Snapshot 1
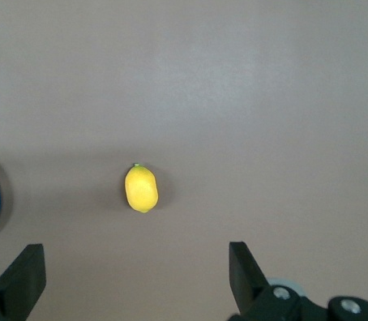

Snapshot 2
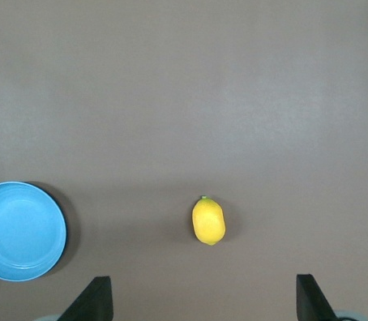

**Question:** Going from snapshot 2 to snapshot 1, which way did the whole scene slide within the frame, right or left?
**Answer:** left

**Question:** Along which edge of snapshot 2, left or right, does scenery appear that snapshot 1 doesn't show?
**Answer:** left

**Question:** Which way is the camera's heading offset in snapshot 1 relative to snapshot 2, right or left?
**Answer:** right

